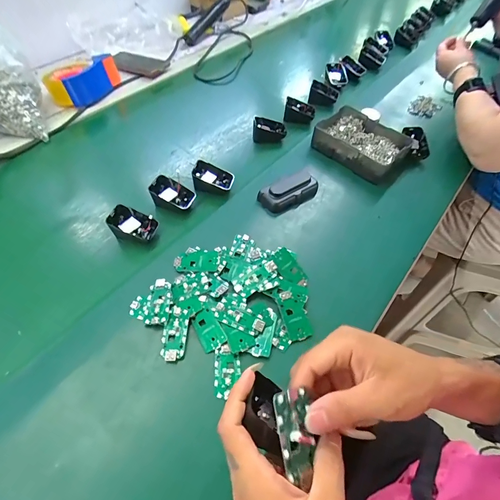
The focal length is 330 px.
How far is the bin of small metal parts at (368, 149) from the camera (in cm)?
64.0
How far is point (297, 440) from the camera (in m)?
0.230
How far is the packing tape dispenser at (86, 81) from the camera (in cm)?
72.2
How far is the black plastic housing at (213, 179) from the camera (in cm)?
56.9
